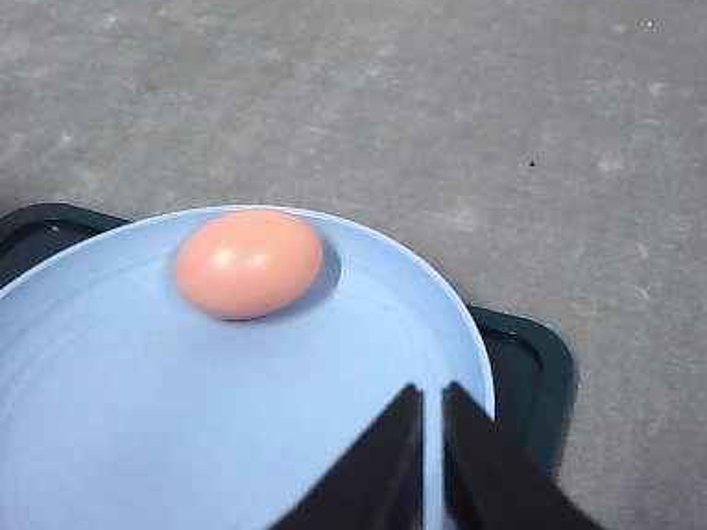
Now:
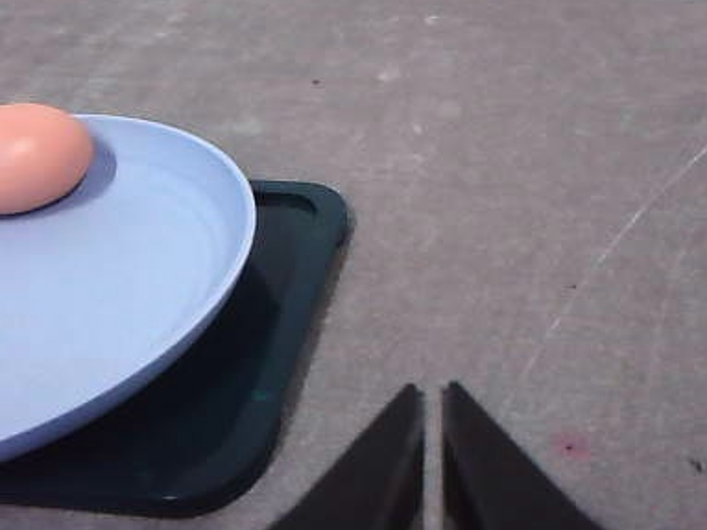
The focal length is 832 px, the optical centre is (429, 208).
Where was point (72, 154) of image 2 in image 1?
[304, 267]
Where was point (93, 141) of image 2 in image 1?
[322, 247]
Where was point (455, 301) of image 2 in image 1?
[689, 515]
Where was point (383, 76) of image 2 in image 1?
[604, 166]
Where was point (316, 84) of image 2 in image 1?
[533, 167]
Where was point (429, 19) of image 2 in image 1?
[653, 87]
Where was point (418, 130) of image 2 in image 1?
[643, 252]
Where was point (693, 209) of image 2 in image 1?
out of view
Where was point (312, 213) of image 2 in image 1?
[536, 361]
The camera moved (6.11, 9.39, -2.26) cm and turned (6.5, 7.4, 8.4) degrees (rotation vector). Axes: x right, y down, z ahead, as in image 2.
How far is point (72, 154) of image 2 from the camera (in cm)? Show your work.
Same point in image 1: (304, 267)
Lens distortion: small
Without the rotation = (304, 267) rotated by (-6.5, -7.4, -8.4) degrees = (206, 393)
Shift in y = 393 - 154 = 239 px
Pixels from centre = 393 - 208 = 185 px
Depth = (focal length * move down - pixels from centre * move ahead) / shift = (832 * 9.39 - 185 * (-2.26)) / 239 = (7812.48 - (-418.1)) / 239 = 8230.58 / 239 = 34.4 cm
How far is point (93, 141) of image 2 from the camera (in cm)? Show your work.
Same point in image 1: (322, 247)
Lens distortion: small
Without the rotation = (322, 247) rotated by (-6.5, -7.4, -8.4) degrees = (223, 368)
Shift in y = 368 - 141 = 227 px
Pixels from centre = 368 - 208 = 160 px
Depth = (focal length * move down - pixels from centre * move ahead) / shift = (832 * 9.39 - 160 * (-2.26)) / 227 = (7812.48 - (-361.6)) / 227 = 8174.08 / 227 = 36.0 cm
